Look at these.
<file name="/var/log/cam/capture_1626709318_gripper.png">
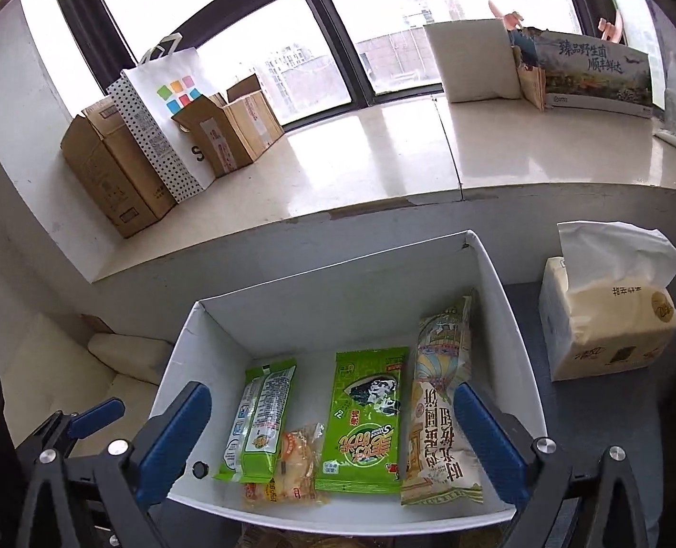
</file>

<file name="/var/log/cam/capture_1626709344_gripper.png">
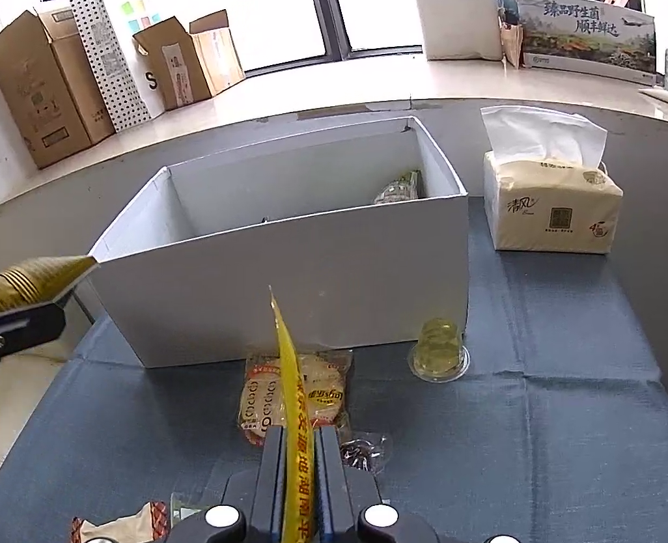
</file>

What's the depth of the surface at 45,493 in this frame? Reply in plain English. 229mm from the camera.
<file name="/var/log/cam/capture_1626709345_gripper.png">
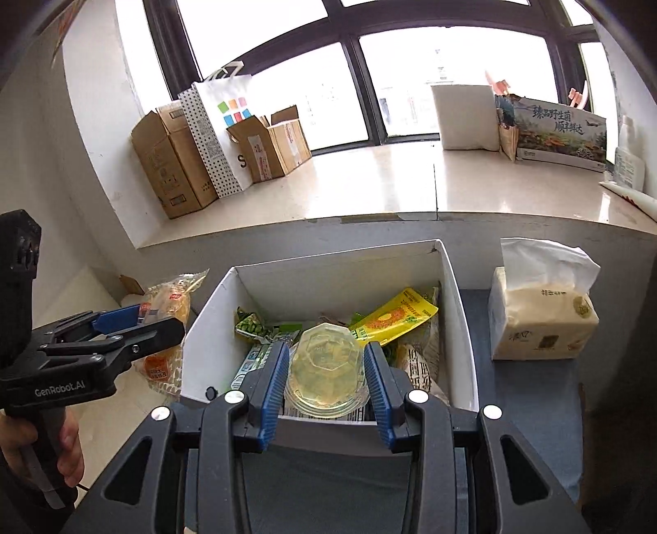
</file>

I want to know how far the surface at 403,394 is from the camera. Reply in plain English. Close to 76mm.
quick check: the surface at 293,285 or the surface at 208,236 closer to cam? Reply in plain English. The surface at 293,285, by the look of it.
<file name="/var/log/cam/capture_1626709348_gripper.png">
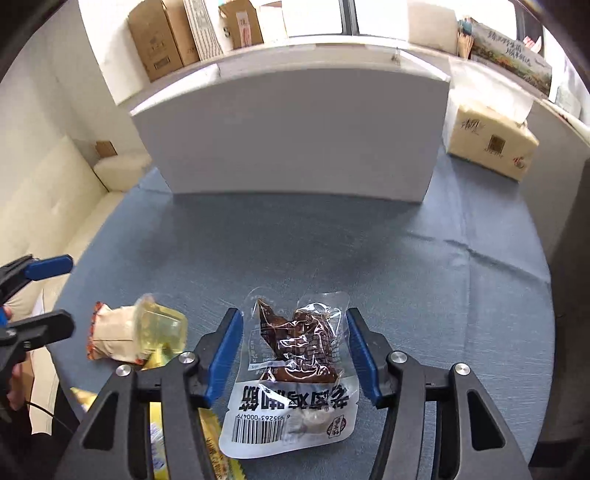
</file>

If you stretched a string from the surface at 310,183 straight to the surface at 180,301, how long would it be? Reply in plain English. It's about 151mm.
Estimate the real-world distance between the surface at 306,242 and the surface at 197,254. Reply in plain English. roughly 96mm
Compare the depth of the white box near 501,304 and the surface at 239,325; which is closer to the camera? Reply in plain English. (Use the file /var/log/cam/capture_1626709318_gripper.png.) The white box near 501,304 is nearer the lens.
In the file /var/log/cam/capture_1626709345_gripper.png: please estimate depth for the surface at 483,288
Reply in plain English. The depth is 338mm.
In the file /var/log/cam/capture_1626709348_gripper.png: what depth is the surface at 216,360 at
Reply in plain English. 76mm from the camera.
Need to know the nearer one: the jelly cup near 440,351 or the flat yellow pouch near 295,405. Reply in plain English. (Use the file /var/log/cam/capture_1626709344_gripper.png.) The flat yellow pouch, by the look of it.
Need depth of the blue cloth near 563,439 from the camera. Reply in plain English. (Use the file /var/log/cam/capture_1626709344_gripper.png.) Depth: 213mm.
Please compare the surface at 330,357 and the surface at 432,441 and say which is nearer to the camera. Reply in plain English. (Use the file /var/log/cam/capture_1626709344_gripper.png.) Going with the surface at 432,441.
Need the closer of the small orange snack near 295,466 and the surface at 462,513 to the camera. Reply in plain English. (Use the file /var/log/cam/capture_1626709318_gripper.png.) The nearer one is the surface at 462,513.
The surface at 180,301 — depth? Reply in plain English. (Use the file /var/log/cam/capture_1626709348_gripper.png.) The depth is 164mm.
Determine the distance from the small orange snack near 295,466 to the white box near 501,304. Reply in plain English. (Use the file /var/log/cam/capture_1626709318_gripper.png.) Around 219mm.
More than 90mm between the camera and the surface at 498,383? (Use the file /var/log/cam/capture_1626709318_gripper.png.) Yes.
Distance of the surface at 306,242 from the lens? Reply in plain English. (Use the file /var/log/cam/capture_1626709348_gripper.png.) Its depth is about 177mm.
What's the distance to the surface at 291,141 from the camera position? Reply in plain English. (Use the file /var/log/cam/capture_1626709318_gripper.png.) That's 654mm.
